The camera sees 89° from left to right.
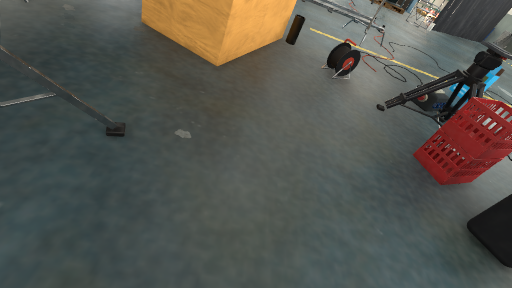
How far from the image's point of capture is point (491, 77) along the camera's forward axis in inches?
134.13

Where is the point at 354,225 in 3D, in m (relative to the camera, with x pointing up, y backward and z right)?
(-0.416, -1.327, 0.503)

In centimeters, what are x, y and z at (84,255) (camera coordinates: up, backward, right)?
(-36.6, -85.3, -56.3)

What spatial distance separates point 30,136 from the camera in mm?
1098

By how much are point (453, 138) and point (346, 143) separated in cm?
72.0

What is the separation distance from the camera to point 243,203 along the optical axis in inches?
47.39

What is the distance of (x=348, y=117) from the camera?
216.6cm

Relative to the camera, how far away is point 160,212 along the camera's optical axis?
1043 mm

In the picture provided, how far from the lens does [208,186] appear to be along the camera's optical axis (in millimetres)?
1209

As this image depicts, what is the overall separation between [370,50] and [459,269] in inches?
136.85

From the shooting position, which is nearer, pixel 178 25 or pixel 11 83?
pixel 11 83

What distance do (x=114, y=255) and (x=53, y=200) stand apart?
12.42 inches

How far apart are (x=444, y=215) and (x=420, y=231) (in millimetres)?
318

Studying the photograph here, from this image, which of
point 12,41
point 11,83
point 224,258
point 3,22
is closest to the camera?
point 224,258

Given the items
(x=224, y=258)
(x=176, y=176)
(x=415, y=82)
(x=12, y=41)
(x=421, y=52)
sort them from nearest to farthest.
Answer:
(x=224, y=258)
(x=176, y=176)
(x=12, y=41)
(x=415, y=82)
(x=421, y=52)

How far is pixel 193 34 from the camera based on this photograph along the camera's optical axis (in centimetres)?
201.7

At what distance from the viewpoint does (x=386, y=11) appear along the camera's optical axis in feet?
27.18

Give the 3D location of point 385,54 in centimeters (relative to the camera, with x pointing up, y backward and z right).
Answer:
(142.9, -414.7, 206.8)

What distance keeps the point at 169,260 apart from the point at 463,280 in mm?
1421

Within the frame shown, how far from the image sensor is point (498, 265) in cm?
146.0

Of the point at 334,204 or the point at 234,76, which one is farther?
the point at 234,76

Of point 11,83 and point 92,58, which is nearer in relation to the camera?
point 11,83

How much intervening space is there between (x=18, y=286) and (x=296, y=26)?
2.96 meters
